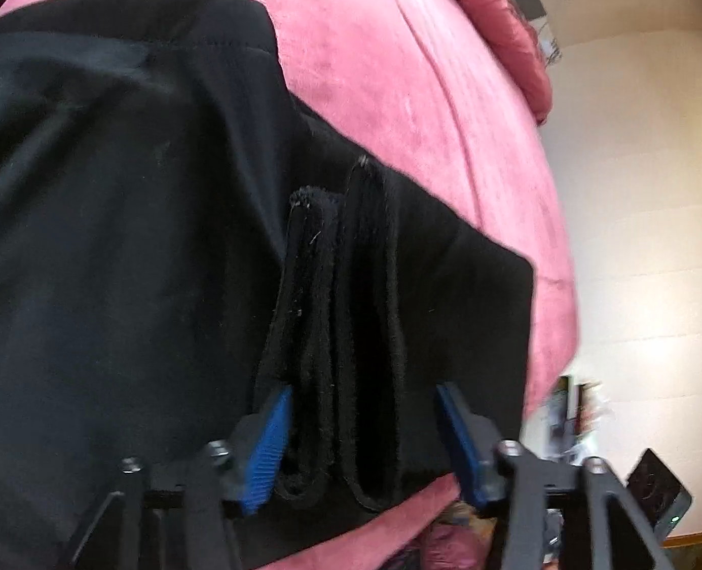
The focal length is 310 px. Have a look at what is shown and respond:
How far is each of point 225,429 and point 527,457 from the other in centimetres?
10.9

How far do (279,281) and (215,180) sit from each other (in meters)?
0.052

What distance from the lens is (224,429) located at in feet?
0.356

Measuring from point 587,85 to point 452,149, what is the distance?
86.68 inches

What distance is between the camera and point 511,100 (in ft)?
2.318

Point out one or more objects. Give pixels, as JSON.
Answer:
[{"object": "phone", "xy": [658, 486]}]

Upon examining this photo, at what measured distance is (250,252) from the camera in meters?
0.127

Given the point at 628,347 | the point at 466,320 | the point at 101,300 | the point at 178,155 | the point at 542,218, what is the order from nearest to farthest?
the point at 101,300
the point at 178,155
the point at 466,320
the point at 542,218
the point at 628,347

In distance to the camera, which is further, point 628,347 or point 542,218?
point 628,347

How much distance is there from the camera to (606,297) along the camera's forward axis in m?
1.388

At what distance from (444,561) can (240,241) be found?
0.347m

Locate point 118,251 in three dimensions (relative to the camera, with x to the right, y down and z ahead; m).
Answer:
(-0.085, -0.014, 0.091)

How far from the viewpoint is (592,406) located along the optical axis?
4.236 ft

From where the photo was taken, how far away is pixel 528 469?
0.059 metres

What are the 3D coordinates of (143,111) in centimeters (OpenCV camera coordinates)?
(-8.8, -7.5, 9.5)

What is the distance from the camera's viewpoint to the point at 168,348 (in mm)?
100

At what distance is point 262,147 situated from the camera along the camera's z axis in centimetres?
12.9

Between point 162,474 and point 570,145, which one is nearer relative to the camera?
point 162,474
